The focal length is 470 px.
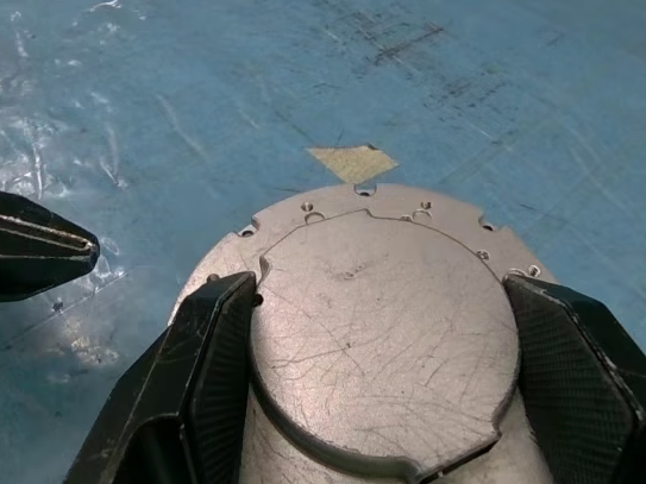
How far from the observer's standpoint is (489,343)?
0.300 feet

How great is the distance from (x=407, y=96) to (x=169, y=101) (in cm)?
11.0

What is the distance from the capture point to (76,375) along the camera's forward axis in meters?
0.14

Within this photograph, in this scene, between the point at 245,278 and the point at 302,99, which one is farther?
the point at 302,99

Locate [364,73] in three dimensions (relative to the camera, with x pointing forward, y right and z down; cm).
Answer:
(23.5, 2.1, -8.4)

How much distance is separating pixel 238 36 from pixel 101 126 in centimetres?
9.3

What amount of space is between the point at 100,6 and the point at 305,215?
224mm

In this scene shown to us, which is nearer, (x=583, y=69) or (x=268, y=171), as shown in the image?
(x=268, y=171)

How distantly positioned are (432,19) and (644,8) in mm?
139

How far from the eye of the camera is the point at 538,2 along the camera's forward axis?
0.948 feet

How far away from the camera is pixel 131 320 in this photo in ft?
0.48

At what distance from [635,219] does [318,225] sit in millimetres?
143

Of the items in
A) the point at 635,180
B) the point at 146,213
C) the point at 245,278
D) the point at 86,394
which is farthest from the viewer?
the point at 635,180

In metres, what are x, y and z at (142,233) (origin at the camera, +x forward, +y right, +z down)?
(0.166, -0.064, -0.003)

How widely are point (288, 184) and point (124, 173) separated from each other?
0.06 meters

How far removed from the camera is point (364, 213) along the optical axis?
0.12m

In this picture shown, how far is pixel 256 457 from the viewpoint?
0.274 ft

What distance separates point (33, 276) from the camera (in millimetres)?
101

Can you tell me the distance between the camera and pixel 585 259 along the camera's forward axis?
17.0 centimetres

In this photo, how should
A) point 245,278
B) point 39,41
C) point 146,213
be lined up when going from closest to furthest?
point 245,278 < point 146,213 < point 39,41

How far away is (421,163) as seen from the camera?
7.73 inches

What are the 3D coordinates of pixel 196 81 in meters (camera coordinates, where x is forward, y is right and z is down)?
(0.223, -0.060, -0.076)
